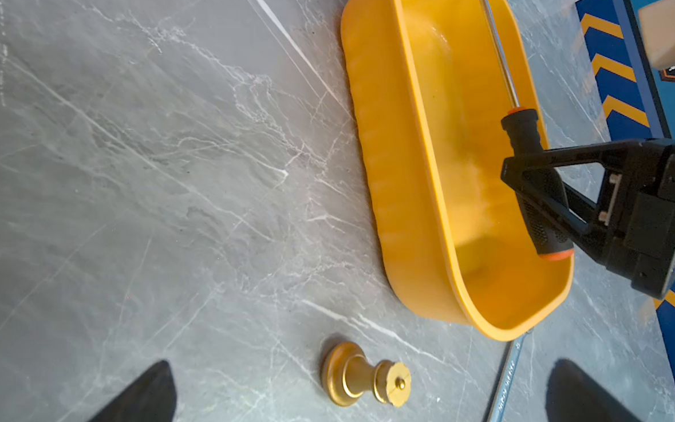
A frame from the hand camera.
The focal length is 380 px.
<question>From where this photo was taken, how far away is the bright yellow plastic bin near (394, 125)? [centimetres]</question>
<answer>21.9 centimetres or so.</answer>
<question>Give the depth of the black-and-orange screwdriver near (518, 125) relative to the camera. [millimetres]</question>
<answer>255 millimetres or so.</answer>
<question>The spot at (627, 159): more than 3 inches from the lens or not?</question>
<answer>yes</answer>
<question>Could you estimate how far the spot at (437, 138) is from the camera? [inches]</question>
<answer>Its depth is about 12.2 inches.</answer>
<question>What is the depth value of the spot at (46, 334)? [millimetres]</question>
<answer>Somewhere near 151 millimetres.</answer>
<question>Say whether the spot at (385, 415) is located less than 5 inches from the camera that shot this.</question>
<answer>no</answer>
